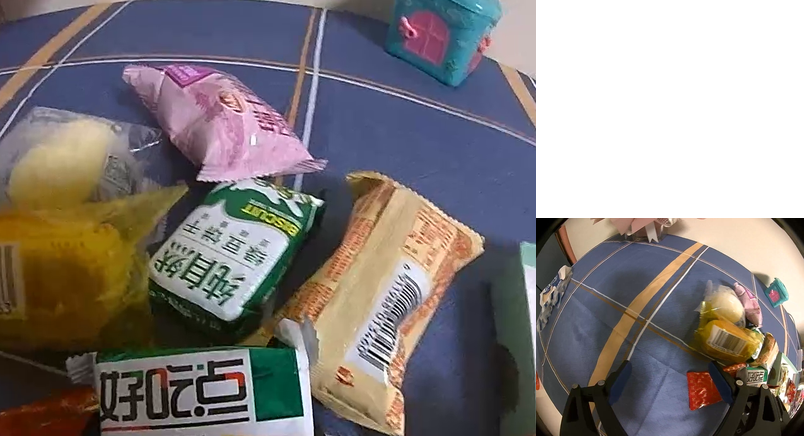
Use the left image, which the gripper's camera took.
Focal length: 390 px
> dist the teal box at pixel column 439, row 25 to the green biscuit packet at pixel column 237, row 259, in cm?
approx. 25.8 centimeters
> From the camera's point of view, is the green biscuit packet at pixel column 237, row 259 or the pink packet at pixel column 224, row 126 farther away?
the pink packet
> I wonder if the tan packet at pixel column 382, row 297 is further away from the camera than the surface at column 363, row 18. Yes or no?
no
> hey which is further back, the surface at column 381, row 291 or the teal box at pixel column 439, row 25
the teal box at pixel column 439, row 25
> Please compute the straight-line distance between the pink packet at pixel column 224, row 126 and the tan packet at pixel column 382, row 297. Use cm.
approx. 8.9 centimeters
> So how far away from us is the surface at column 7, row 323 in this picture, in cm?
approx. 9.8 centimeters
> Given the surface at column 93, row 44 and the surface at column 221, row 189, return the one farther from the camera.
the surface at column 93, row 44
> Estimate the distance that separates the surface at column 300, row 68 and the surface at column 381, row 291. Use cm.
approx. 19.9 centimeters
